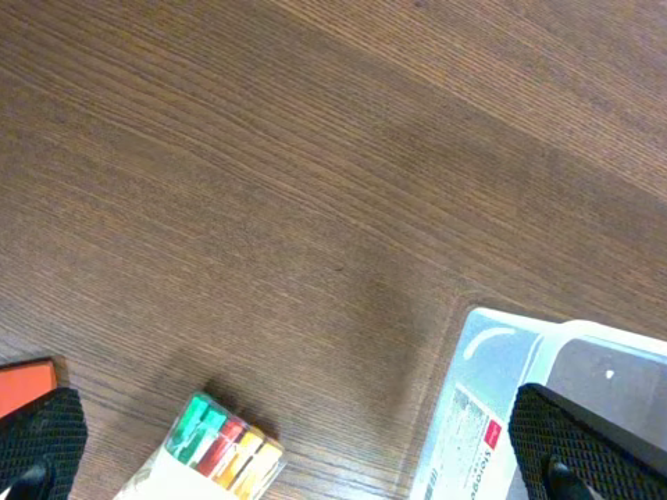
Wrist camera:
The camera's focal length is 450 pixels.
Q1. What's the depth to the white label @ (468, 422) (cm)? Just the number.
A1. 25.2

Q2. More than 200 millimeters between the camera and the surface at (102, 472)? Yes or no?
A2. Yes.

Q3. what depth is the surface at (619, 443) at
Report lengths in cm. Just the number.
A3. 7.0

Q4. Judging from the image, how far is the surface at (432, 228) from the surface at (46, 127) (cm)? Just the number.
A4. 24.5

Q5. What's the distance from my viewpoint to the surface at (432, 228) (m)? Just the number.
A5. 0.297

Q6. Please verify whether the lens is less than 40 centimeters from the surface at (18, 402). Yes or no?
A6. Yes.

